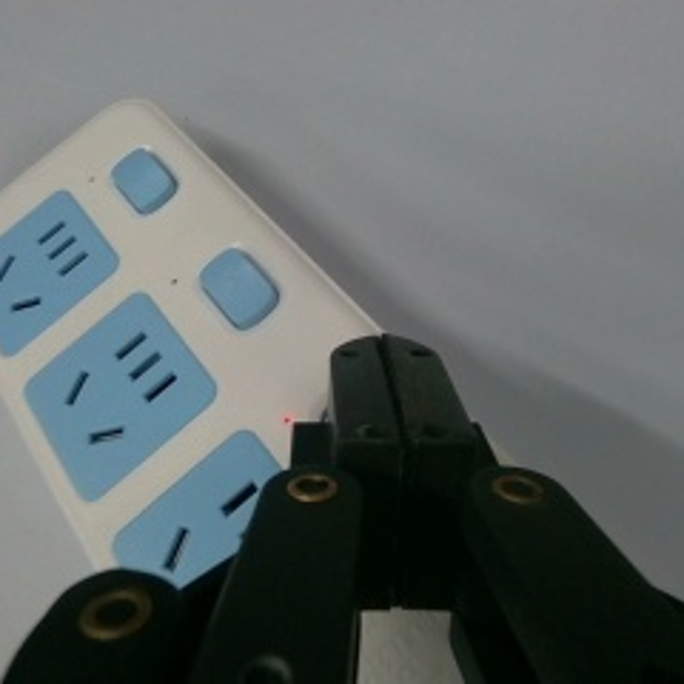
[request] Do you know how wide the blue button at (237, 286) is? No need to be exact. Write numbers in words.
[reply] one centimetre
